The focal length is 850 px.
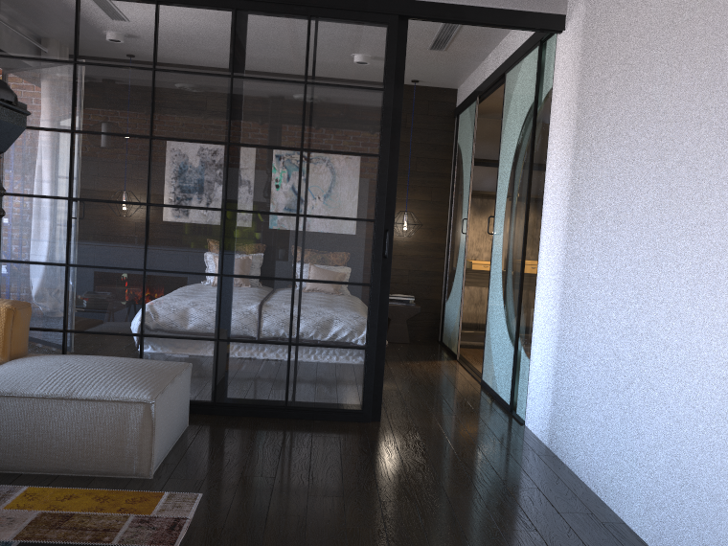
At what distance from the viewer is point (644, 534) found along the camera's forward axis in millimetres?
3214

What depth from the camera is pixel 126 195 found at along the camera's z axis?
16.1 feet

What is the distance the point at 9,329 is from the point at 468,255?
18.7 ft

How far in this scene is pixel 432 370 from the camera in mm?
7167

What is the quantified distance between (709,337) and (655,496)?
0.72 meters

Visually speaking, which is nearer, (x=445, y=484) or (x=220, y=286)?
(x=445, y=484)

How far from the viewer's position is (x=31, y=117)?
485 cm

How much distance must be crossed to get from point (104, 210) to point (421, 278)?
4832 mm

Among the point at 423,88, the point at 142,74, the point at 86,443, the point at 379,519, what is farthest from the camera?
the point at 423,88

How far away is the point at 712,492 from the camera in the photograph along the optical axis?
2685 millimetres

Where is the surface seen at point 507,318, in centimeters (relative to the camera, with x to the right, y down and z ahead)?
(100, 32, 586)

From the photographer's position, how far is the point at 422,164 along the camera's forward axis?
9170 millimetres

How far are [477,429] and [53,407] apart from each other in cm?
244

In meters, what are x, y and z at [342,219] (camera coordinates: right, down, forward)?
(-0.12, -0.31, 4.95)

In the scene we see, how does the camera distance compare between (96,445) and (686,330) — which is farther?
(96,445)

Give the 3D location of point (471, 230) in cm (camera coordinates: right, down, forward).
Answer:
(117, -46, 921)

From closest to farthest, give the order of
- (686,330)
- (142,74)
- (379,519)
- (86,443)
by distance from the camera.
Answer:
(686,330), (379,519), (86,443), (142,74)

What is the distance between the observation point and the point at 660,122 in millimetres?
3368

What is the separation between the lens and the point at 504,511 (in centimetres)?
347

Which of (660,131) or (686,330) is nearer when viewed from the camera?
(686,330)

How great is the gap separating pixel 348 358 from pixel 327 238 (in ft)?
2.36

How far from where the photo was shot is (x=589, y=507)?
3.60 m

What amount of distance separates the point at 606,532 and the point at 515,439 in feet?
4.97
